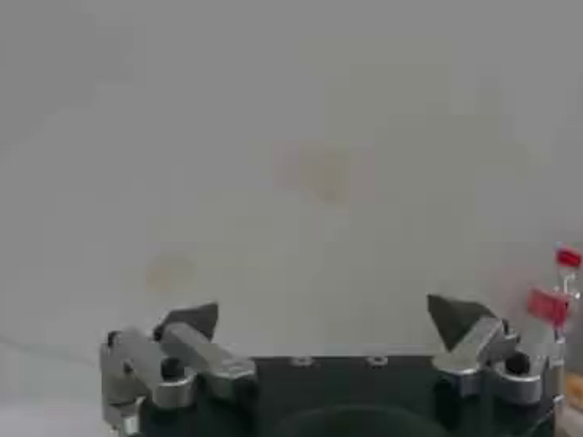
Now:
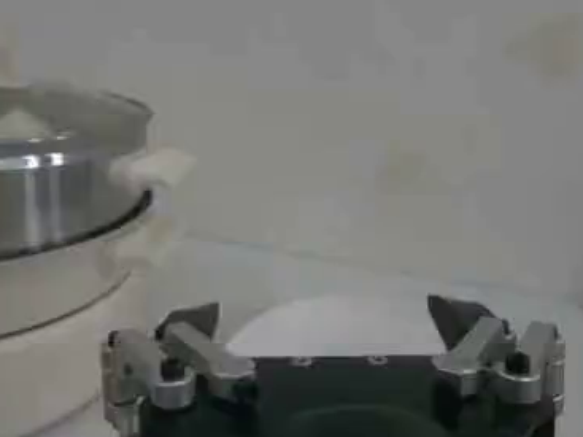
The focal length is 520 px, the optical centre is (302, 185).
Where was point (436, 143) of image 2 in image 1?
[209, 247]
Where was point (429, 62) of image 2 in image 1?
[212, 167]
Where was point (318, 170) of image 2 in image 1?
[83, 259]
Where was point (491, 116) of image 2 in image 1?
[264, 228]
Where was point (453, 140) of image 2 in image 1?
[226, 246]
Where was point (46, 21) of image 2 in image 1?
out of view
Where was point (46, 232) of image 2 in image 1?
out of view
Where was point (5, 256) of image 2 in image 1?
out of view
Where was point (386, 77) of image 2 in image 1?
[169, 174]
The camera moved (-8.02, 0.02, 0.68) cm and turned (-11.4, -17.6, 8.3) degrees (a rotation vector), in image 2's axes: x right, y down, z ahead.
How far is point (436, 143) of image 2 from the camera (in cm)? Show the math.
In image 1: (209, 247)
Lens distortion: small
Corrected for the turn = (209, 247) rotated by (11.4, 17.6, -8.3) degrees = (372, 144)
Disparity in x = 372 - 436 = -64 px
Pixels from centre = 372 - 302 = 70 px
Depth = (focal length · move right - pixels from centre · move ahead) / disparity = (520 · (-8.02) - 70 · 0.68) / (-64) = (-4170.4 - 47.6) / (-64) = -4218 / (-64) = 65.9 cm
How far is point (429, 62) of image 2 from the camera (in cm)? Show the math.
In image 1: (212, 167)
Lens distortion: small
Corrected for the turn = (212, 167) rotated by (11.4, 17.6, -8.3) degrees = (363, 63)
Disparity in x = 363 - 429 = -66 px
Pixels from centre = 363 - 302 = 61 px
Depth = (focal length · move right - pixels from centre · move ahead) / disparity = (520 · (-8.02) - 61 · 0.68) / (-66) = (-4170.4 - 41.48) / (-66) = -4211.88 / (-66) = 63.8 cm
